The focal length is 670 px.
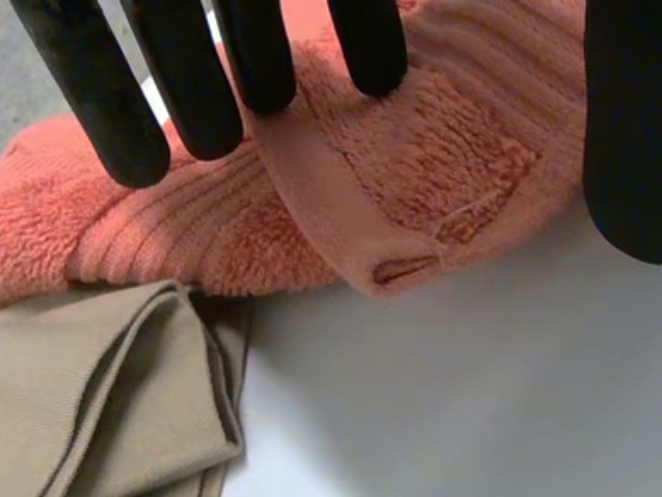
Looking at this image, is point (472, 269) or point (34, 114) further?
point (34, 114)

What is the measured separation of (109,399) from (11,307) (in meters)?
0.04

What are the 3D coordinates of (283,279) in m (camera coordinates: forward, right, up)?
(0.152, -0.011, -0.007)

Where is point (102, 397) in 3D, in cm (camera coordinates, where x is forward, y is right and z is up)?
(13.3, -4.5, -2.9)

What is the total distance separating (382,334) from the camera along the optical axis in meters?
0.14

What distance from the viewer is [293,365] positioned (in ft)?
0.47

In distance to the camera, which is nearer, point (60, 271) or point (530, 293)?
point (530, 293)

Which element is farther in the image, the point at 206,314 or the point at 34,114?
the point at 34,114

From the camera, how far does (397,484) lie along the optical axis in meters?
0.11

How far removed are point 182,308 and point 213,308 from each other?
15 millimetres

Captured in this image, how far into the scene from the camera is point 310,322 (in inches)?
5.83

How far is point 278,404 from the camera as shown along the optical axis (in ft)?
0.46

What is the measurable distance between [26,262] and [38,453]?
47 millimetres

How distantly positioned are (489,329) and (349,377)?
0.098 ft

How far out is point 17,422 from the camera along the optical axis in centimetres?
13.5

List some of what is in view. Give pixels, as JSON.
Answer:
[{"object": "towel", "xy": [451, 131]}]

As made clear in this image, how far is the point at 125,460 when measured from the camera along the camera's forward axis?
132mm

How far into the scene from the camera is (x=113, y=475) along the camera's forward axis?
0.13 metres
